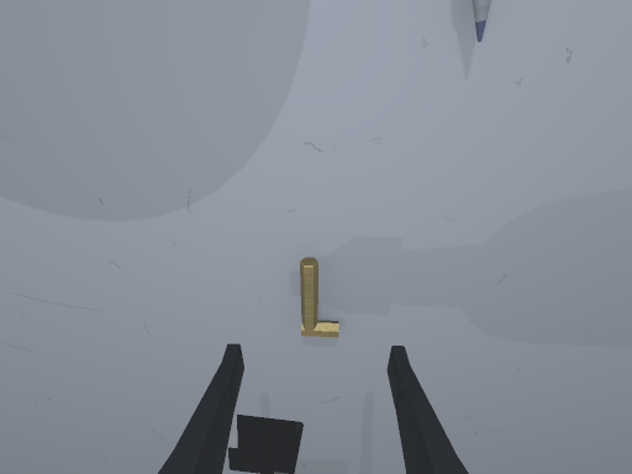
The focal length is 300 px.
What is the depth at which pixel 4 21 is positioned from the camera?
0.10 metres

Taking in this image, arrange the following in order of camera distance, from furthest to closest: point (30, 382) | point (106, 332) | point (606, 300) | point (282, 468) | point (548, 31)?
point (282, 468) → point (30, 382) → point (106, 332) → point (606, 300) → point (548, 31)

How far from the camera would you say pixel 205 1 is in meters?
0.09

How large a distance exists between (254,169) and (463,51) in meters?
0.08

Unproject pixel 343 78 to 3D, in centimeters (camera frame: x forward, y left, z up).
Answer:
(10.0, -0.9, 5.2)

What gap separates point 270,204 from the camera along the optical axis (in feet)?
0.41

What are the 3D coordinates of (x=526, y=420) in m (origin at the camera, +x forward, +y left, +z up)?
(0.195, -0.135, -0.118)

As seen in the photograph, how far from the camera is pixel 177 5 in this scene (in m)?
0.09

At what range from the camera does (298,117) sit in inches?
4.20

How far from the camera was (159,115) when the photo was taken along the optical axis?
0.357 ft

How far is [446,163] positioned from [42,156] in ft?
0.51

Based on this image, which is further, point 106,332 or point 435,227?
point 106,332

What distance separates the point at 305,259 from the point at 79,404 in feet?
0.68

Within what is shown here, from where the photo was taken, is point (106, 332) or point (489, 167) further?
point (106, 332)

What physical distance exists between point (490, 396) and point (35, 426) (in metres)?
0.33

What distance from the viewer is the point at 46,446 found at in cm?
25.0

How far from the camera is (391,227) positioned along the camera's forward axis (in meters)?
0.13
